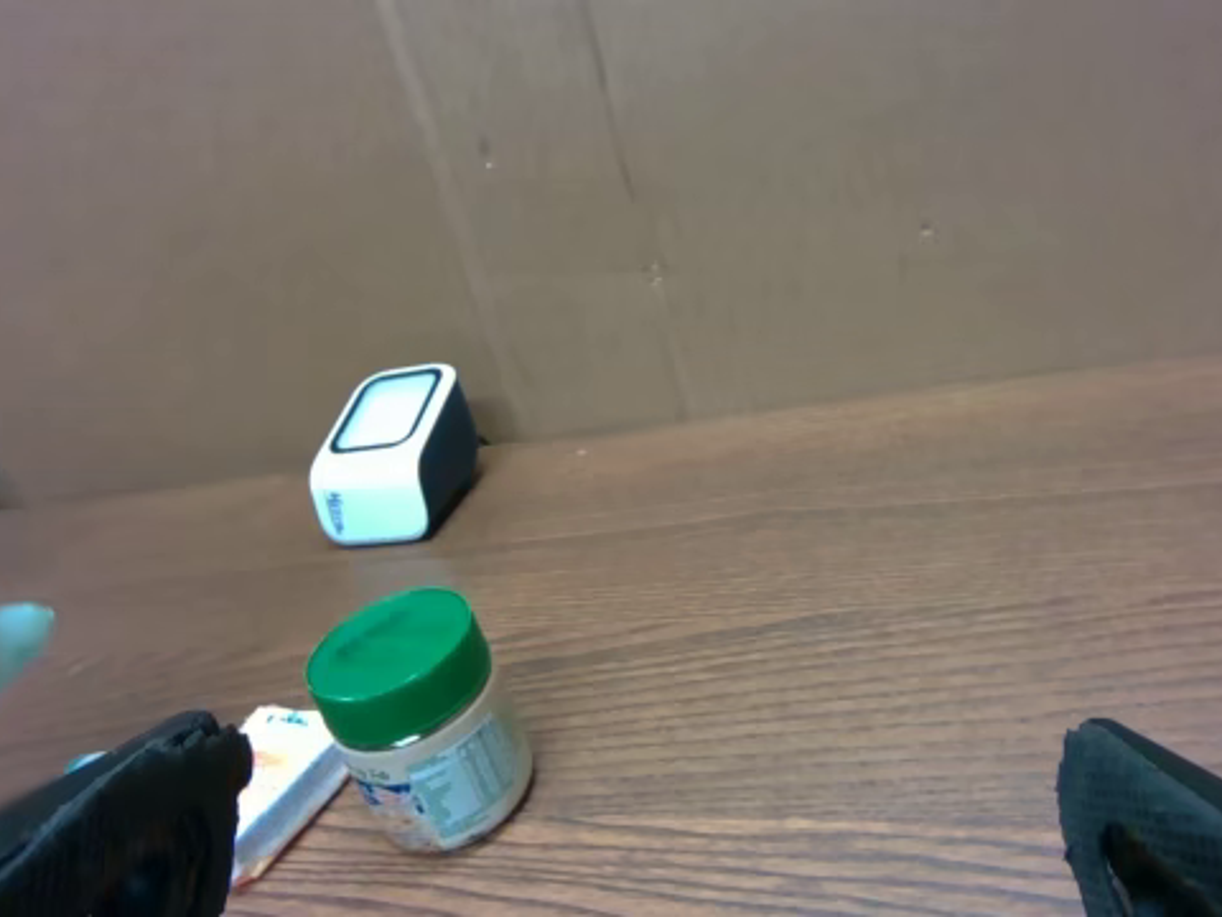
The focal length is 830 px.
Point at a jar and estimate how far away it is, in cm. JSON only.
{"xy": [406, 686], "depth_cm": 29.1}
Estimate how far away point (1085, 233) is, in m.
0.540
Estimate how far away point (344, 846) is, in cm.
34.1
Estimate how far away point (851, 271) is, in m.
0.583
